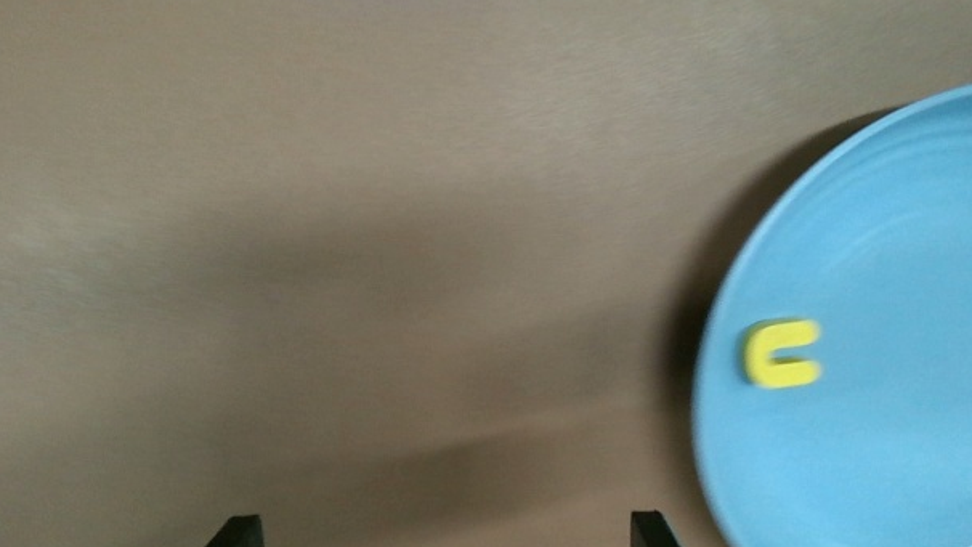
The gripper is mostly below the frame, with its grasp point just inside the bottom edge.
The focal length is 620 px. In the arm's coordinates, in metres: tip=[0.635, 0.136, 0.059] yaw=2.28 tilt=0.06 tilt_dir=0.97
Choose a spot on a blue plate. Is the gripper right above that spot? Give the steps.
Blue plate: pixel (850, 482)
Spot straight below the gripper: (455, 429)
Error right in the image ≈ 0.148 m
Error up in the image ≈ -0.023 m
Image right, in the arm's axes = (cos(yaw), sin(yaw)) = (cos(2.28), sin(2.28)) = (-0.651, 0.759)
Image up, in the arm's axes = (-sin(yaw), cos(yaw)) = (-0.759, -0.651)
Move = error right × image right + error up × image up = 0.148 × (-0.651, 0.759) + (-0.023) × (-0.759, -0.651) = (-0.079, 0.127) m
Goal = tip + move = (0.635, 0.136) + (-0.079, 0.127) = (0.556, 0.263) m
Distance to move = √((-0.079)² + 0.127²) = 0.150 m
Lined up (within 0.02 m)? 0.150 ≥ 0.02, so no
